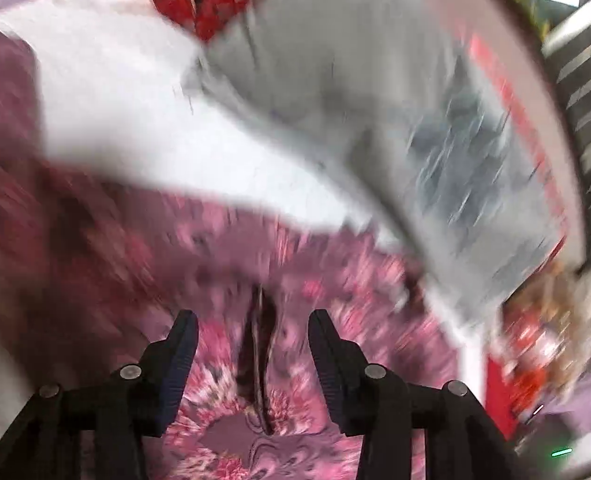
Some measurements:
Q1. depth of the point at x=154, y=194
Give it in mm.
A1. about 169 millimeters

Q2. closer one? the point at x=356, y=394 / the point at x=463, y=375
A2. the point at x=356, y=394

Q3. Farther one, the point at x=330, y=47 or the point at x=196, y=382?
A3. the point at x=330, y=47

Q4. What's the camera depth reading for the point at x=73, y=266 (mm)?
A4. about 120 millimeters

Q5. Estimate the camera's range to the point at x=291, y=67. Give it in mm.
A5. about 234 millimeters

